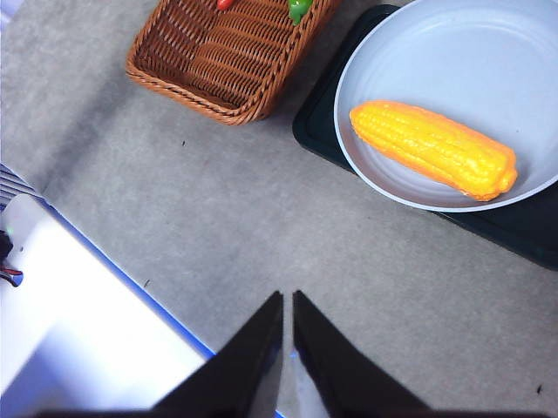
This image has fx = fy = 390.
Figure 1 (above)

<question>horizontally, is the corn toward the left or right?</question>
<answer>right</answer>
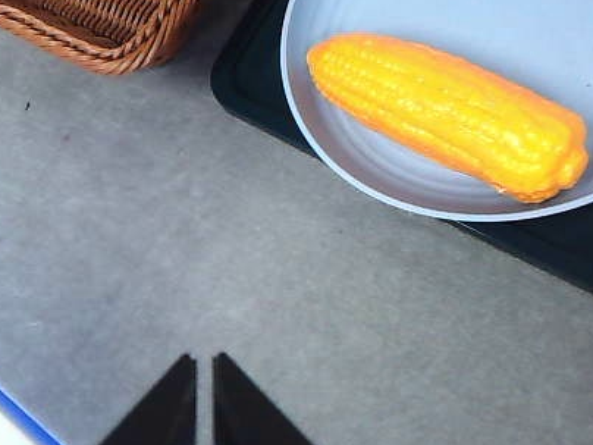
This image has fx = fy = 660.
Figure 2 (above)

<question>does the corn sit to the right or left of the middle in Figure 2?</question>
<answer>right</answer>
